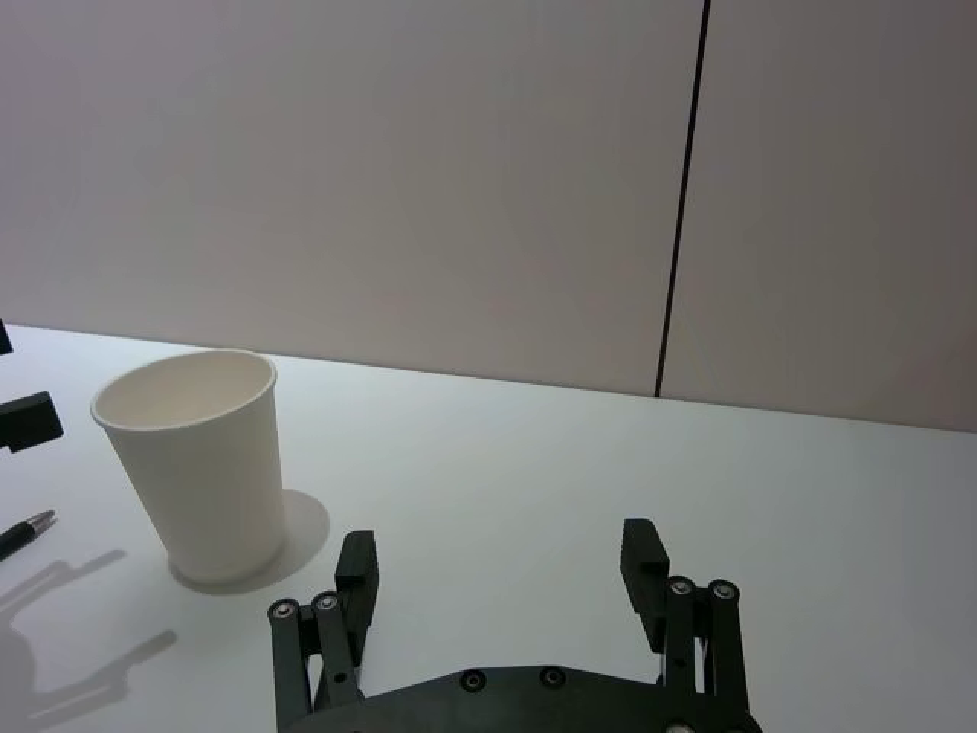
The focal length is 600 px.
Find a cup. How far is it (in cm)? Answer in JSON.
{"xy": [205, 449], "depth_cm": 28.5}
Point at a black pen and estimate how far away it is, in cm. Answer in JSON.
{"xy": [46, 518], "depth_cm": 38.1}
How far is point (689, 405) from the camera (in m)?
0.51
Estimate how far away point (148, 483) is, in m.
0.29
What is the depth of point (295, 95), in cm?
47.9
